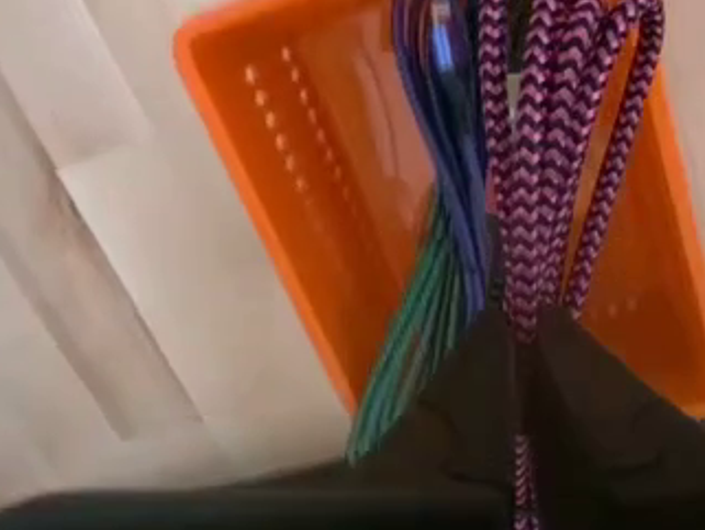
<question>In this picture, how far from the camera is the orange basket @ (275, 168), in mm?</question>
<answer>About 209 mm.</answer>
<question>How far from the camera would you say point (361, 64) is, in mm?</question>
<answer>About 240 mm.</answer>
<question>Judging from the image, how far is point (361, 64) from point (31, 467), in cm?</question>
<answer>About 26.9 cm.</answer>
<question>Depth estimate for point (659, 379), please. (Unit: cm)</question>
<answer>About 22.3 cm.</answer>
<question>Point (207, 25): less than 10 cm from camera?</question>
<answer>No.</answer>
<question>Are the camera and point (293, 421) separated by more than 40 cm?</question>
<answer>No.</answer>
